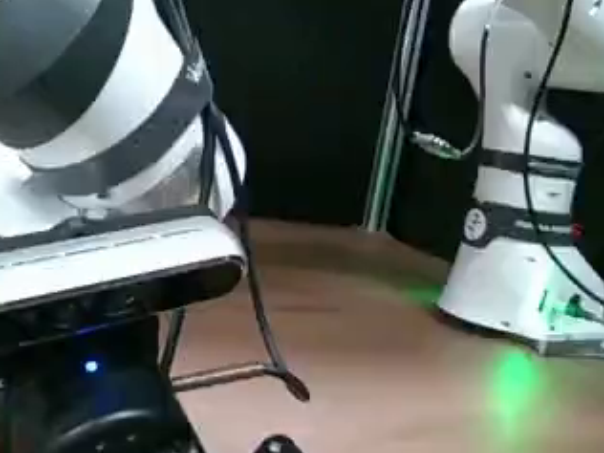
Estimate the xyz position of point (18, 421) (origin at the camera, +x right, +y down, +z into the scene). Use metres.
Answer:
(-0.103, 0.071, 0.261)

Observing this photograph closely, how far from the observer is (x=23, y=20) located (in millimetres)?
309

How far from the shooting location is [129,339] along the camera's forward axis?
0.280m

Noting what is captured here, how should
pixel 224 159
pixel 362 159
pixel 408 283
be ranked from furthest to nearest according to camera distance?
pixel 362 159
pixel 408 283
pixel 224 159

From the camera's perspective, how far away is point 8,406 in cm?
26.7

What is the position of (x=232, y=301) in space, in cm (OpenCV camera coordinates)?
(-8.0, 8.5, 83.3)

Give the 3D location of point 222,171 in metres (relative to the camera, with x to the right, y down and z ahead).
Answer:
(-0.041, -0.028, 0.382)

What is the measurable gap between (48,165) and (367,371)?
40.6 centimetres

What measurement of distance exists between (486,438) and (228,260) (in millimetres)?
366

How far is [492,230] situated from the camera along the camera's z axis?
0.878 m

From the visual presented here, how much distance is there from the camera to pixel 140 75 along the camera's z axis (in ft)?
1.109

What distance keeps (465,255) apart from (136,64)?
2.111ft

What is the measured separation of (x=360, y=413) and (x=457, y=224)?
2.817ft

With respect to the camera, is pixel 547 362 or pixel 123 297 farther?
pixel 547 362

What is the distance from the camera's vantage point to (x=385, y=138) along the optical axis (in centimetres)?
159.2

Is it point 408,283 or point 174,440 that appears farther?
point 408,283

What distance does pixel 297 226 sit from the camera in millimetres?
1525

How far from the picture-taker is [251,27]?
146.6 centimetres

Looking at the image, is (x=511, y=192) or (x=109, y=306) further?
(x=511, y=192)

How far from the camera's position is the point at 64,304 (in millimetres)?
252

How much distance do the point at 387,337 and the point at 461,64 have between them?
35.9 centimetres

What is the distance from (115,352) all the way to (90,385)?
0.018m

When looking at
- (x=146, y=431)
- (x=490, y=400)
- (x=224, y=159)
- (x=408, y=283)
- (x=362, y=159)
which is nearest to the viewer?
(x=146, y=431)
